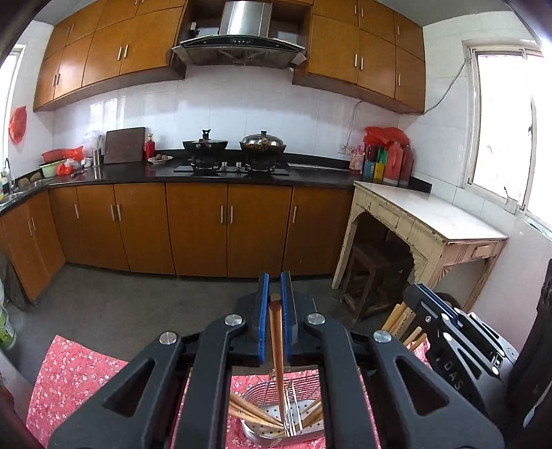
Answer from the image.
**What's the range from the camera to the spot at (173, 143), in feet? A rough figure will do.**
5

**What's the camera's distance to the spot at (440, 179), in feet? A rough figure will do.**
4

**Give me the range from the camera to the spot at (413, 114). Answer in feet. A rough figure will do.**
5

